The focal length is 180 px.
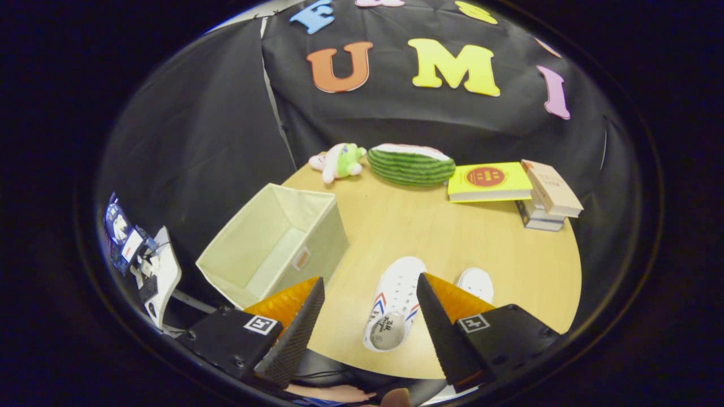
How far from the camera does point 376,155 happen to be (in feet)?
1.919

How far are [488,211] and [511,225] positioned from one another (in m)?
0.092

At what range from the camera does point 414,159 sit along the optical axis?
1.673 feet

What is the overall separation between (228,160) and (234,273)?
2.480 feet

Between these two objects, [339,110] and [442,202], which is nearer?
[442,202]

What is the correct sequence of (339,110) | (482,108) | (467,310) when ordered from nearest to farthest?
(467,310), (482,108), (339,110)

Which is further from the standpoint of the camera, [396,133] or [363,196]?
[396,133]

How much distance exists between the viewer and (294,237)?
1.520 feet

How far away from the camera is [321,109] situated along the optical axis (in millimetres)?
725

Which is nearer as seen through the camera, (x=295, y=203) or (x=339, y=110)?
(x=295, y=203)

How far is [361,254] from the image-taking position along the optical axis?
41.7 centimetres

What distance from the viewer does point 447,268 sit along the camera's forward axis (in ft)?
1.154

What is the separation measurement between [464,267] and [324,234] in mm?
311

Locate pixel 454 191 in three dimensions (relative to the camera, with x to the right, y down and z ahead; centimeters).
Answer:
(26.6, -4.9, 50.9)

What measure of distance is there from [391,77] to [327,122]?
39.4cm

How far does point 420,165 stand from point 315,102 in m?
0.615

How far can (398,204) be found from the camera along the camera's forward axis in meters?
0.547

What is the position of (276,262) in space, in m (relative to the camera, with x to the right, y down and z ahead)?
(-0.230, 0.164, 0.403)

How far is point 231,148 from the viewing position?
709mm

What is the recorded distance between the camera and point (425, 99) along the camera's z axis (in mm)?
565

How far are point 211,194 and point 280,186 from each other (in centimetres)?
75.3

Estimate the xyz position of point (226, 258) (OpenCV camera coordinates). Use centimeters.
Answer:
(-30.9, 13.2, 29.3)

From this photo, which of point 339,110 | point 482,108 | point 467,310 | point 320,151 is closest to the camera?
point 467,310
